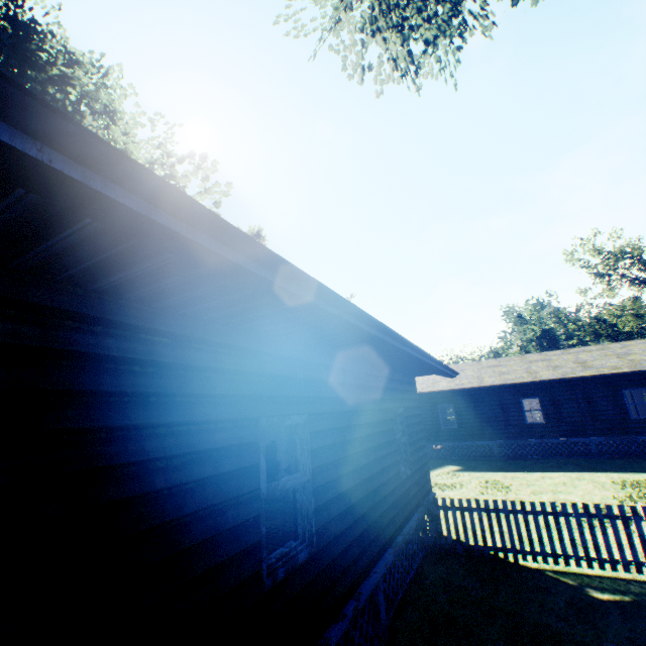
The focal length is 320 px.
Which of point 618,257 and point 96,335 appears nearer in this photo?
point 96,335

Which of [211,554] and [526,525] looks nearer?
[211,554]

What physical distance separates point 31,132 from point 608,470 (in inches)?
834

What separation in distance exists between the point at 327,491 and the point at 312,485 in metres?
0.45

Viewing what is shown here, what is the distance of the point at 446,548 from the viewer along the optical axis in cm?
825

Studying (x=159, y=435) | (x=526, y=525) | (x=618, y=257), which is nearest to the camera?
(x=159, y=435)

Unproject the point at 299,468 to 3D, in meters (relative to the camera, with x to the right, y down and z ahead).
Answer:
(-0.31, 1.92, 4.25)

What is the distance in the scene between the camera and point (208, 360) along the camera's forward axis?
3.03 metres

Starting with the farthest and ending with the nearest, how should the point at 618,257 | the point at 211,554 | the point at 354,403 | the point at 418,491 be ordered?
the point at 618,257 → the point at 418,491 → the point at 354,403 → the point at 211,554

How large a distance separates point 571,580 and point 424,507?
3.00 meters

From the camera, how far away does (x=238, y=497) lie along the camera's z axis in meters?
3.03

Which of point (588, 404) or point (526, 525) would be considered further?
point (588, 404)

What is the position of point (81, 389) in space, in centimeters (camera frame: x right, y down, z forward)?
(-154, 42, 206)

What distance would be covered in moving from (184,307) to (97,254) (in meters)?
0.95

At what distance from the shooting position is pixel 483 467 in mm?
17906

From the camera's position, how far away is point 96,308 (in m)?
2.24

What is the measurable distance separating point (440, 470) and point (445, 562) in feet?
37.7

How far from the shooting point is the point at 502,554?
7691 mm

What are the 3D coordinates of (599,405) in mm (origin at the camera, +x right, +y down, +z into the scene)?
(15798, 4708, 18484)

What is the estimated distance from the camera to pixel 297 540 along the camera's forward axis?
272 inches

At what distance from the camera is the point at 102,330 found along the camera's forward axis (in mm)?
2244

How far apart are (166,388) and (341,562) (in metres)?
3.63

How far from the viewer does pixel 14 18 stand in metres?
9.97
